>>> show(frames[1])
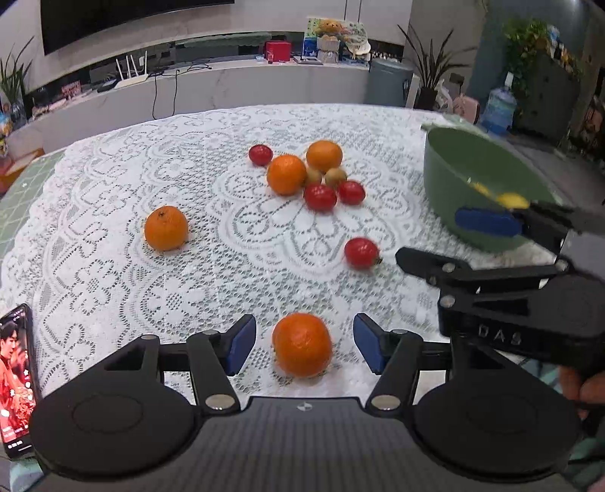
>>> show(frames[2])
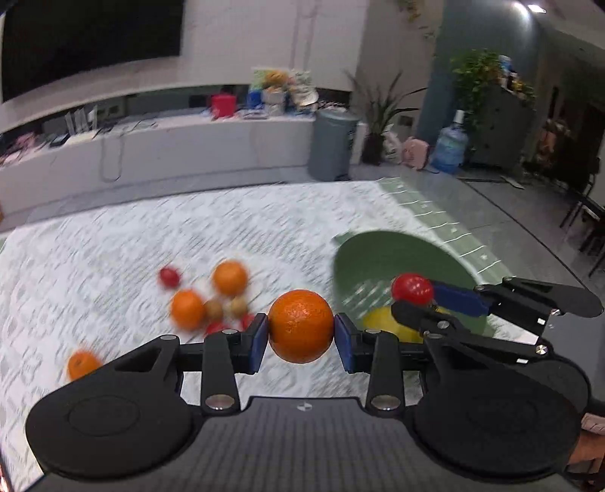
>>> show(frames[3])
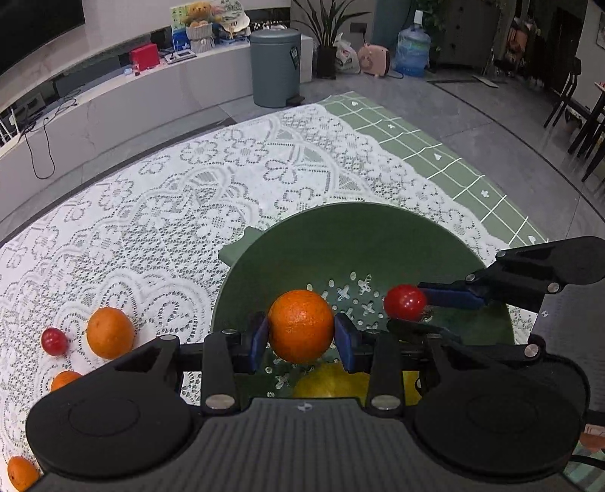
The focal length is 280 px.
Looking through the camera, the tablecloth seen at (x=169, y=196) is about 33 centimetres away.
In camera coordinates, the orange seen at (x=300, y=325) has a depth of 14 centimetres.
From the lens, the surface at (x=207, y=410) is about 6 centimetres away.
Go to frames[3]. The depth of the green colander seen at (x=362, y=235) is 22 centimetres.
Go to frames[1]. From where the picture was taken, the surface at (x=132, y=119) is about 125 centimetres away.
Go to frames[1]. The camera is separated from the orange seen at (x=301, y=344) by 17 centimetres.
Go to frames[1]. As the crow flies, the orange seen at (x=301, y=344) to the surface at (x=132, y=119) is 166 centimetres.
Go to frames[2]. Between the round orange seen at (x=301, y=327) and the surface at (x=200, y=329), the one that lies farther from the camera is the surface at (x=200, y=329).
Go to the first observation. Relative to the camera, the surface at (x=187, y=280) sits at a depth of 24 centimetres.
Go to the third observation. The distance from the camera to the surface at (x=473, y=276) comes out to 16 centimetres.
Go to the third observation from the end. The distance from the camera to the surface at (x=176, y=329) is 20 centimetres.
